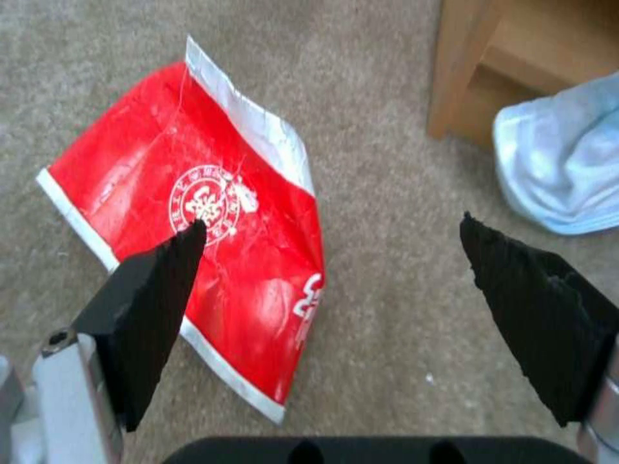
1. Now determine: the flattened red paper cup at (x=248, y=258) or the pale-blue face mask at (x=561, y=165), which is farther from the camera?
The pale-blue face mask
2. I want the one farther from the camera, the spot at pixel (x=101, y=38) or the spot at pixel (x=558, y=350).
The spot at pixel (x=101, y=38)
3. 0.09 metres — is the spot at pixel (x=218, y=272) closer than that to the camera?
No
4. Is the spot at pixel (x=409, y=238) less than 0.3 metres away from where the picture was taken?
Yes
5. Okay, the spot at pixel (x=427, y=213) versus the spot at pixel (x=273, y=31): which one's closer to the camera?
The spot at pixel (x=427, y=213)
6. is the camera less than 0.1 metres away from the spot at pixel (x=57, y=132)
No
